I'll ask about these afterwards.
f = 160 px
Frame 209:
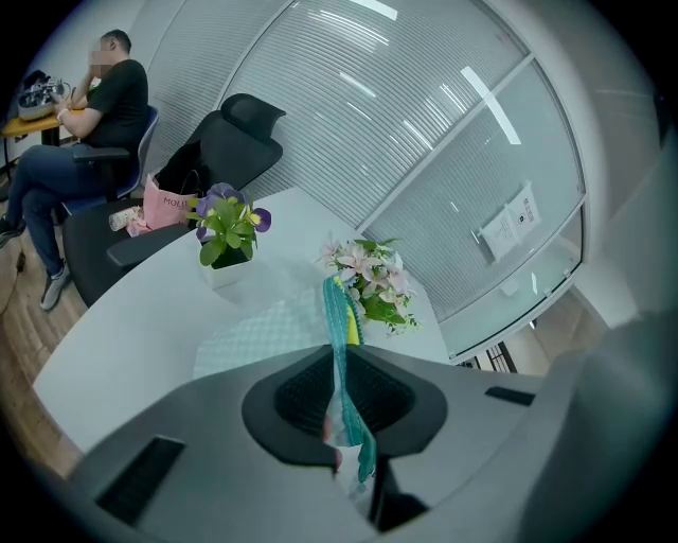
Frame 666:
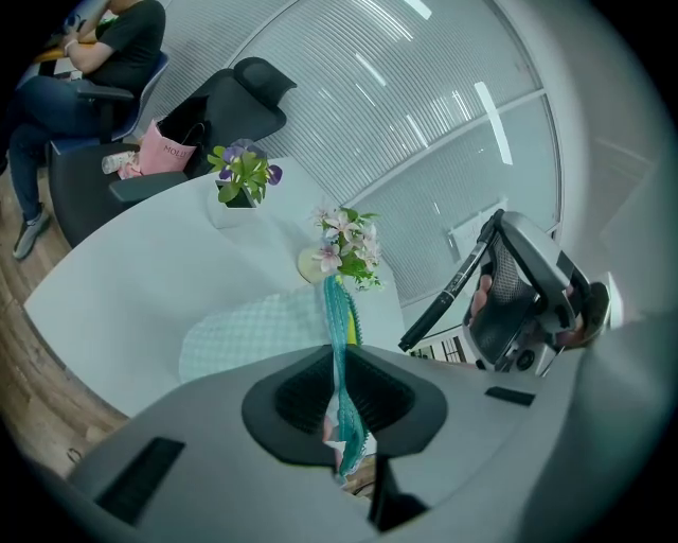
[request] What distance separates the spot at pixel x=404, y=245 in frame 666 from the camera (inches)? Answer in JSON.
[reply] {"answer_in": 40.4}
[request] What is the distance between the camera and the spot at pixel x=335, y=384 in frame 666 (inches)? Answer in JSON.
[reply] {"answer_in": 3.8}
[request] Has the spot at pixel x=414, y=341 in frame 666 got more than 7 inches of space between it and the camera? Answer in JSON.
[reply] {"answer": false}
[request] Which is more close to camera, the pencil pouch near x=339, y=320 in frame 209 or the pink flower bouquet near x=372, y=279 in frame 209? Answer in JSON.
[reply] {"answer": "pencil pouch"}
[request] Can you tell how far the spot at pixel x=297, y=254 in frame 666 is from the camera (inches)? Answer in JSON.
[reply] {"answer_in": 15.9}
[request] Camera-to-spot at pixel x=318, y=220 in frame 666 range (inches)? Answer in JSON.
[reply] {"answer_in": 13.1}
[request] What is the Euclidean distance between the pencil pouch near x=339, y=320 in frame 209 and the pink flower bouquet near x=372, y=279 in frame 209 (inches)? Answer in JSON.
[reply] {"answer_in": 5.9}
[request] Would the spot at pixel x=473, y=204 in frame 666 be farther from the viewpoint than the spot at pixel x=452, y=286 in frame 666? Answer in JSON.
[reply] {"answer": true}
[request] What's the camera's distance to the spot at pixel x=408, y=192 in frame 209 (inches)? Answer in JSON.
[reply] {"answer_in": 28.4}
